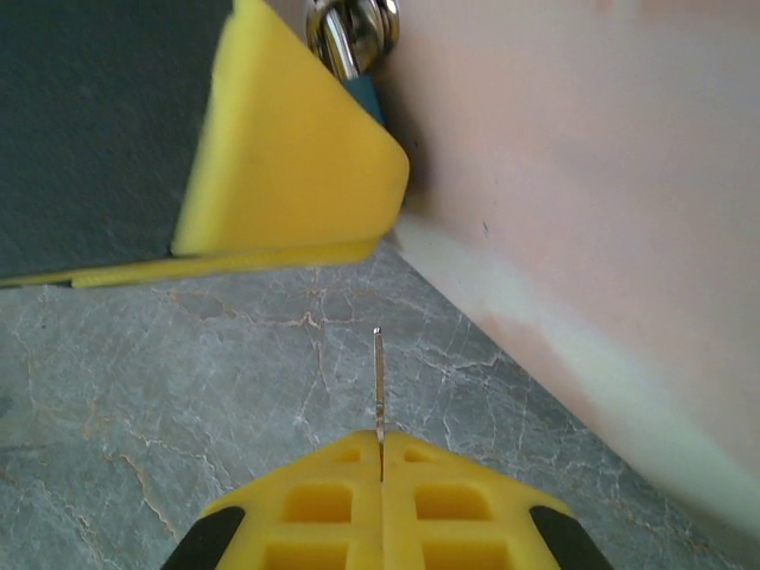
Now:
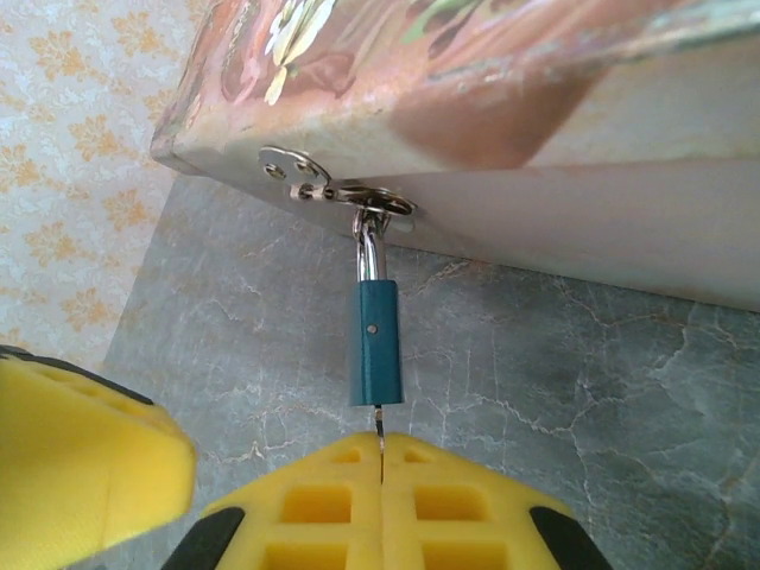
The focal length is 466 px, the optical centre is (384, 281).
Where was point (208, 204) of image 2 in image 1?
hidden
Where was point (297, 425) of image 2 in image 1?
[368, 308]
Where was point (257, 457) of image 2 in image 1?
[310, 326]
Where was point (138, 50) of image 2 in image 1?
out of view
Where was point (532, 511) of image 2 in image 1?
on the gripper
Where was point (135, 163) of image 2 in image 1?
out of view
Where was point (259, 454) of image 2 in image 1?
[314, 323]
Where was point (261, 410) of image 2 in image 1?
[320, 287]
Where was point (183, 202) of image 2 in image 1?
hidden
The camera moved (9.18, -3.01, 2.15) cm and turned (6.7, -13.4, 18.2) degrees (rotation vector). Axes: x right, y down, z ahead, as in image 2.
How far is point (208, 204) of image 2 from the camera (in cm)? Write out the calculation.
In image 1: hidden, so can't triangulate
Estimated depth ~ 42.3 cm
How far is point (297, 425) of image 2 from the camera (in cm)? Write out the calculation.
In image 1: (368, 308)
Lens distortion: small
With the camera's turn undone = (368, 308) rotated by (-6.7, 13.4, -18.2) degrees = (496, 350)
Disparity in x = 496 - 297 = 199 px
Pixels from centre = 496 - 384 = 112 px
Depth = (focal length * move right - pixels from centre * move ahead) / disparity = (466 * 9.18 - 112 * 2.15) / 199 = (4277.88 - 240.8) / 199 = 4037.08 / 199 = 20.3 cm
